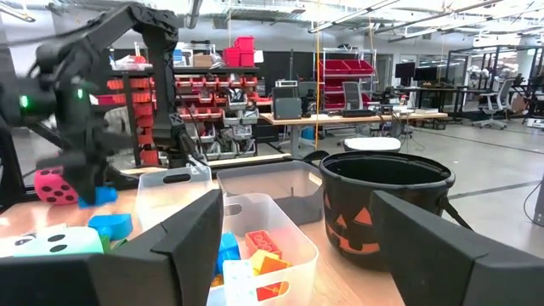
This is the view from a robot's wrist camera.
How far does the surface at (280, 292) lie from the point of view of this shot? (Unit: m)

0.276 m

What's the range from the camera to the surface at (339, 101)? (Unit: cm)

359.5 cm

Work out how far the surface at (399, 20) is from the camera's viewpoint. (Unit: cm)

473.9 cm

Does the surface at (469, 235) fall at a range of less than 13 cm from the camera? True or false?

true

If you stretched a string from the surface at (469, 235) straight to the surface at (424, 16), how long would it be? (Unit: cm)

584.1 cm

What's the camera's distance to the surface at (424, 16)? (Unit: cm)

472.3 cm

